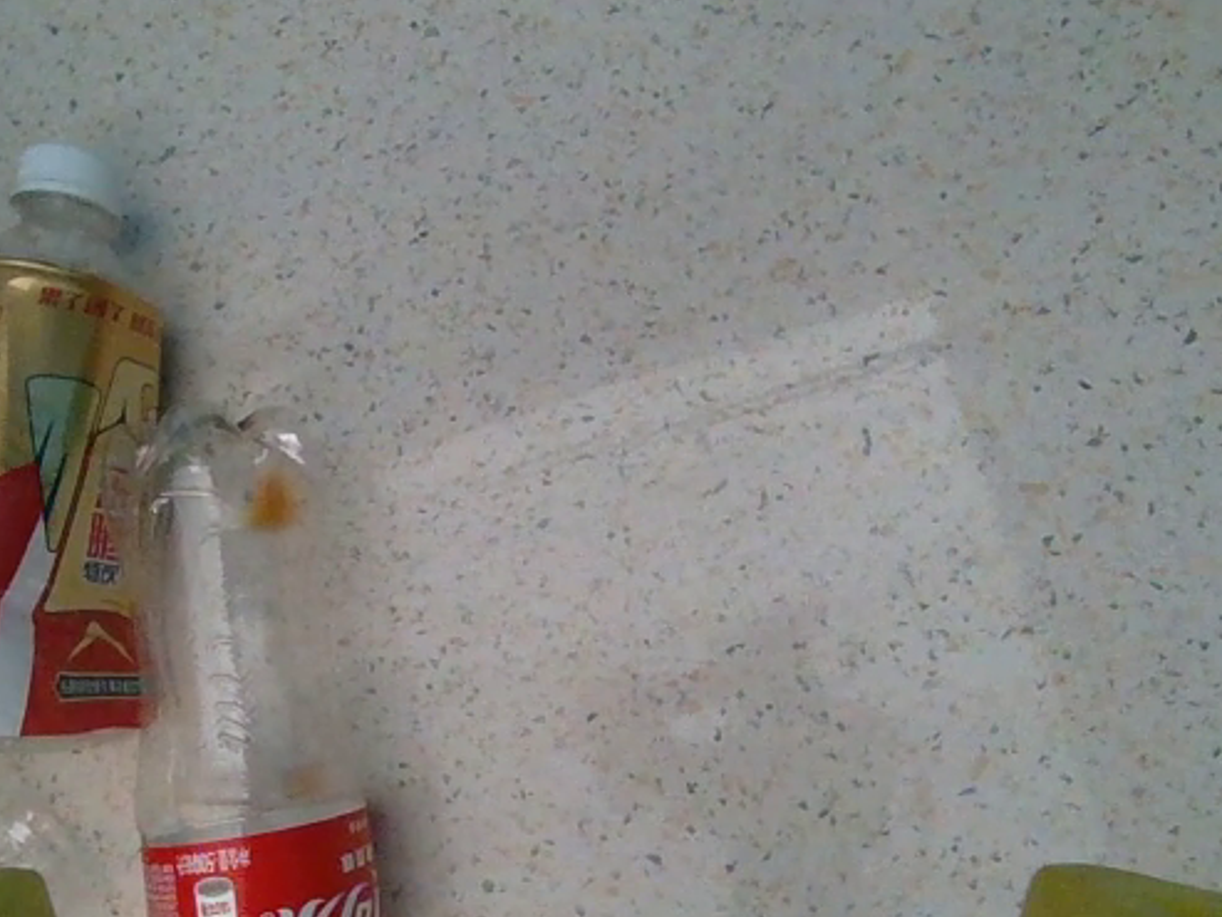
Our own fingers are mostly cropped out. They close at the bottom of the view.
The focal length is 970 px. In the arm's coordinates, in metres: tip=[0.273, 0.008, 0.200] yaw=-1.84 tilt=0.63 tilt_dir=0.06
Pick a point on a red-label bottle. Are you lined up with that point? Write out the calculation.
Red-label bottle: pixel (259, 868)
Going straight down, the gripper lands at: (685, 761)
Error right in the picture ≈ -0.102 m
Error up in the picture ≈ -0.023 m
Picture right, in the arm's axes = (cos(yaw), sin(yaw)) = (cos(-1.84), sin(-1.84)) = (-0.266, -0.964)
Picture up, in the arm's axes = (-sin(yaw), cos(yaw)) = (0.964, -0.266)
Move = error right * picture right + error up * picture up = -0.102 * (-0.266, -0.964) + (-0.023) * (0.964, -0.266) = (0.005, 0.104) m
Target = tip + move = (0.273, 0.008) + (0.005, 0.104) = (0.278, 0.112) m
Distance to move = sqrt(0.005^2 + 0.104^2) = 0.104 m
Lined up (within 0.02 m)? 0.104 >= 0.02, so no
